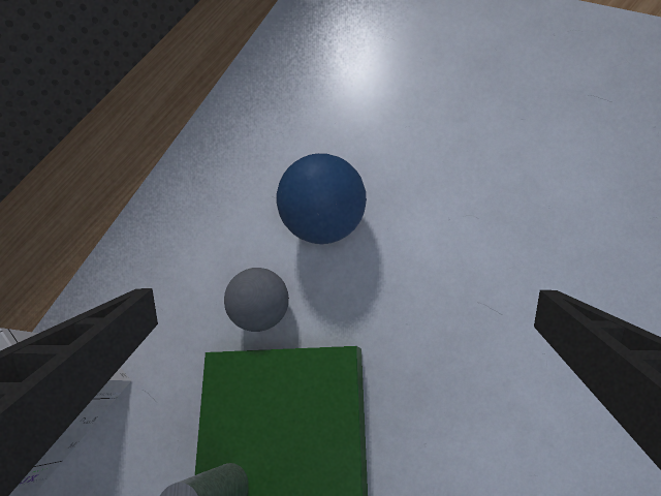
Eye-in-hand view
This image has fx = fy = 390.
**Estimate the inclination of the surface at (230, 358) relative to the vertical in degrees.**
90°

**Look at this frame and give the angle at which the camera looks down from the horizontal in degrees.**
67°

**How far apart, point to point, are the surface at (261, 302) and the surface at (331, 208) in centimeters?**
7 cm

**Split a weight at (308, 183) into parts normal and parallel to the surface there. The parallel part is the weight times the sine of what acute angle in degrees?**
7°

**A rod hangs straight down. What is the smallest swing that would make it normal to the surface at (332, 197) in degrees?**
36°

